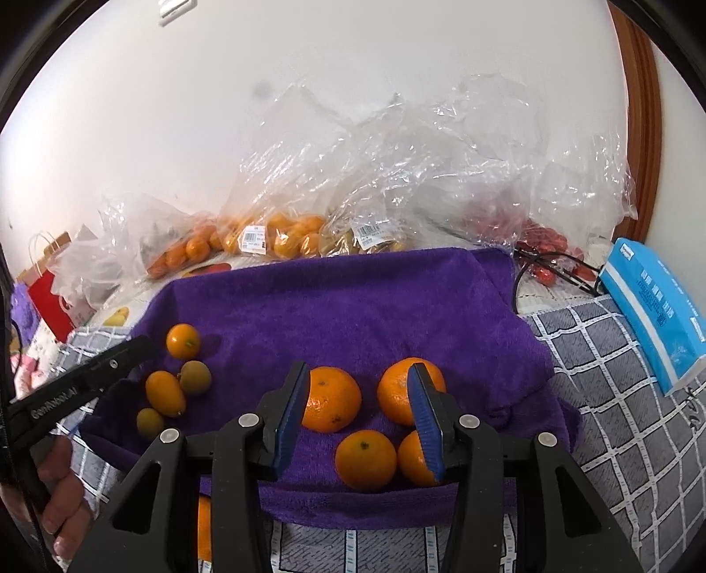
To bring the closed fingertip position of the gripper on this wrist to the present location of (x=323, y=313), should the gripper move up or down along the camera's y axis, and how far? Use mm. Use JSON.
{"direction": "up", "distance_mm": 25}

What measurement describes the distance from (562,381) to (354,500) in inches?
6.25

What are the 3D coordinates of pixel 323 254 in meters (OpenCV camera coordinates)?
(-0.041, -0.052, 0.309)

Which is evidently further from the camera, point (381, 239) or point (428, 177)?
point (381, 239)

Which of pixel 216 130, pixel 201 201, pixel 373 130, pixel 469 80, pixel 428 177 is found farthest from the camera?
pixel 201 201

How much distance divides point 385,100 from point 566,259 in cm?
30.7

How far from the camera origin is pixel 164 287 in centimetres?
25.2

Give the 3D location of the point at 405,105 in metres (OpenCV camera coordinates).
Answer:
(0.064, -0.267, 0.297)

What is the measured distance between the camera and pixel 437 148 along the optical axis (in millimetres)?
222

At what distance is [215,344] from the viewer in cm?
22.2

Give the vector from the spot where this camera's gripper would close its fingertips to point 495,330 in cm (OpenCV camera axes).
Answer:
(9.2, -1.6, 3.9)

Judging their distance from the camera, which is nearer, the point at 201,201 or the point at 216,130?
the point at 216,130

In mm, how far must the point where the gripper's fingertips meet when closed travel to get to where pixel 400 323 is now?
96

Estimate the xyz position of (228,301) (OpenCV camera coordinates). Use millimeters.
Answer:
(-134, 1, 259)

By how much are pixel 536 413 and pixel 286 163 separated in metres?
0.362

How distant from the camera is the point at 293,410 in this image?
0.286 ft

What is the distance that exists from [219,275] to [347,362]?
168 mm

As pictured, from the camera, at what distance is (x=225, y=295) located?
0.259m

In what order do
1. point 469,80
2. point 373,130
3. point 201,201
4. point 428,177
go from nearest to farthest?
point 469,80
point 428,177
point 373,130
point 201,201

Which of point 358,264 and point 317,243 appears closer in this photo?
point 358,264

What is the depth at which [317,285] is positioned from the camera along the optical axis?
25.9 cm

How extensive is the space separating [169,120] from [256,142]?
0.231m

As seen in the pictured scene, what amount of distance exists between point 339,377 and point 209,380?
0.108 meters

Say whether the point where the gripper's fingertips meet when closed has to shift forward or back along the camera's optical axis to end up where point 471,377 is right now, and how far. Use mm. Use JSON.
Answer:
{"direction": "forward", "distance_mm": 42}

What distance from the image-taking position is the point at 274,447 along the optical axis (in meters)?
0.069

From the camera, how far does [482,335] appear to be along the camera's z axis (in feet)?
0.596

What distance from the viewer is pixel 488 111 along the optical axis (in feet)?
0.468
